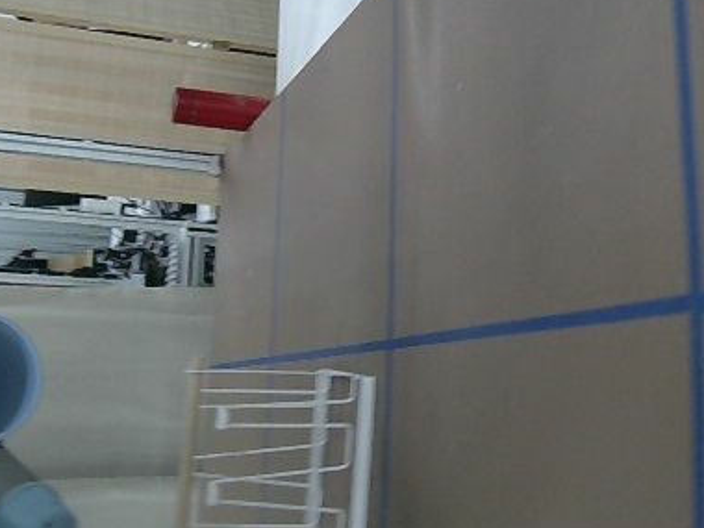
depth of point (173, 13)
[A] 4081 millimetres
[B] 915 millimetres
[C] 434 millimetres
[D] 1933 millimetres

[D]

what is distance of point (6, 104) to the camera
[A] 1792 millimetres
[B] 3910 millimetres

[A]

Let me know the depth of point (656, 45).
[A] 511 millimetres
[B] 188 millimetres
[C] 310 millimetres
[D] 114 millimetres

[A]

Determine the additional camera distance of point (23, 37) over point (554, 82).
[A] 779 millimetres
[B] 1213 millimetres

[B]

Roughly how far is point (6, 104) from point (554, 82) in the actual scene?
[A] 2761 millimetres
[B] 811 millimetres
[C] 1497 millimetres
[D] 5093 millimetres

[C]

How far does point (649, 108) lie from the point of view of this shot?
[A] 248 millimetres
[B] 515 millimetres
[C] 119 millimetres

[B]

